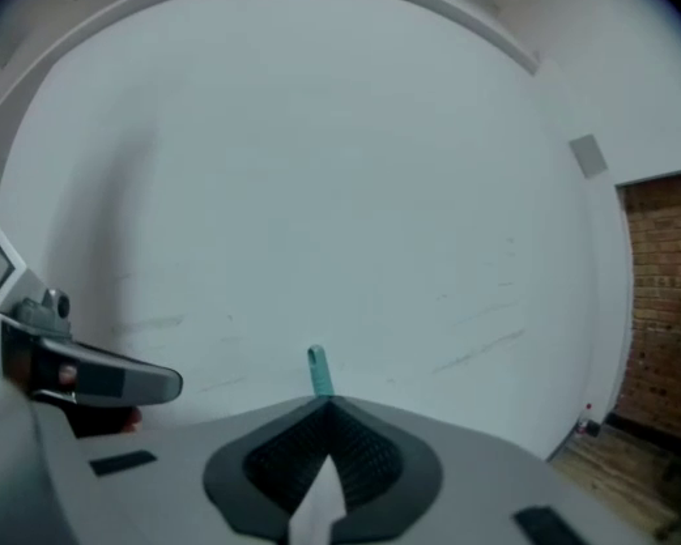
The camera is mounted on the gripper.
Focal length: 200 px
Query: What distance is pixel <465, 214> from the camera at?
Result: about 324 millimetres
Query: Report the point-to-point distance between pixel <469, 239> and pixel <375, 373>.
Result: about 281 millimetres
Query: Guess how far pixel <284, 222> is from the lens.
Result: about 252 millimetres
